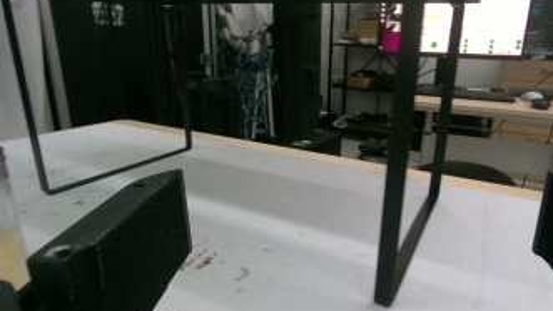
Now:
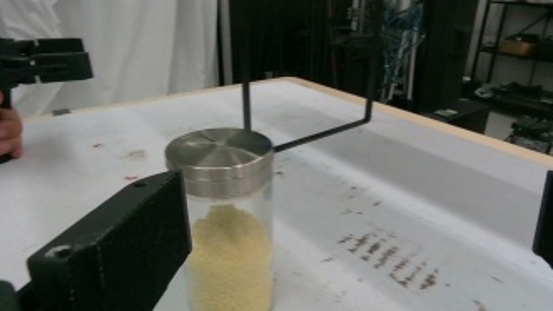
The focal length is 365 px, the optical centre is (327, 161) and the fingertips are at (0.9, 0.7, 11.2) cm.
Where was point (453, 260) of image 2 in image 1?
[233, 243]
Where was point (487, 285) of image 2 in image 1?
[256, 255]
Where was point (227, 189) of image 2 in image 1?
out of view
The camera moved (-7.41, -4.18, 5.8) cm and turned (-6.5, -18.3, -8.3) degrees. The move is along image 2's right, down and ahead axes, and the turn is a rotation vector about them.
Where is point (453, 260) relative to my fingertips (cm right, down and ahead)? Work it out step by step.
In image 1: (233, 243)
Lens distortion: small
Corrected for the turn = (233, 243) rotated by (6.5, 18.3, 8.3) degrees = (345, 193)
Disparity in x = 345 − 453 = -108 px
Pixels from centre = 345 − 327 = 18 px
Depth = (focal length × move right − pixels from centre × move ahead) / disparity = (365 × (-7.41) − 18 × 5.8) / (-108) = (-2704.65 − 104.4) / (-108) = -2809.05 / (-108) = 26.0 cm
Right of the camera = (x − centre x) × depth / focal length = (453 − 327) × 26.0 / 365 = 9.0 cm
Down from the camera = (y − centre y) × depth / focal length = (260 − 161) × 26.0 / 365 = 7.1 cm
Offset = (right, down, depth) − fingertips = (9.0, 7.1, 26.0) − (0.9, 0.7, 11.2) = (8.1, 6.4, 14.8) cm
Is that point where the fingertips would close? no
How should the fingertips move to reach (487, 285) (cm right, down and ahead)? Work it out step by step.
In image 1: (256, 255)
Lens distortion: small
Corrected for the turn = (256, 255) rotated by (6.5, 18.3, 8.3) degrees = (364, 208)
Disparity in x = 364 − 487 = -123 px
Pixels from centre = 364 − 327 = 37 px
Depth = (focal length × move right − pixels from centre × move ahead) / disparity = (365 × (-7.41) − 37 × 5.8) / (-123) = (-2704.65 − 214.6) / (-123) = -2919.25 / (-123) = 23.7 cm
Right of the camera = (x − centre x) × depth / focal length = (487 − 327) × 23.7 / 365 = 10.4 cm
Down from the camera = (y − centre y) × depth / focal length = (285 − 161) × 23.7 / 365 = 8.1 cm
Offset = (right, down, depth) − fingertips = (10.4, 8.1, 23.7) − (0.9, 0.7, 11.2) = (9.5, 7.4, 12.5) cm
Is that point where the fingertips would close? no
